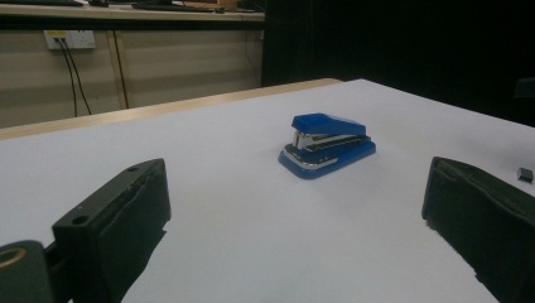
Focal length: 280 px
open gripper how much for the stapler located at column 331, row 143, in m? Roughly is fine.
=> 0.07 m
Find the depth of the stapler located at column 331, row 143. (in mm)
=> 325 mm
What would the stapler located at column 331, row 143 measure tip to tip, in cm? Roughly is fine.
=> 11 cm
